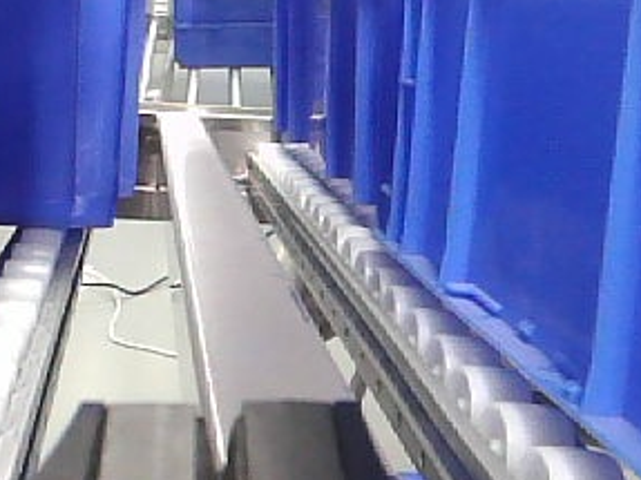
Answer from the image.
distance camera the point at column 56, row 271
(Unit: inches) The depth is 22.2 in.
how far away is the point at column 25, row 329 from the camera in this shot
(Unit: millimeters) Its depth is about 458 mm.
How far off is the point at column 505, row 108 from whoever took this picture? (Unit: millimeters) The camera is 386 mm from the point at column 505, row 108.
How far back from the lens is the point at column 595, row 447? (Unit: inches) It's roughly 13.7 in from the lens.
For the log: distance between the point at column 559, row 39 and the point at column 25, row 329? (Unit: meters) About 0.248 m.
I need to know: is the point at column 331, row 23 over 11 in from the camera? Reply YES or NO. YES
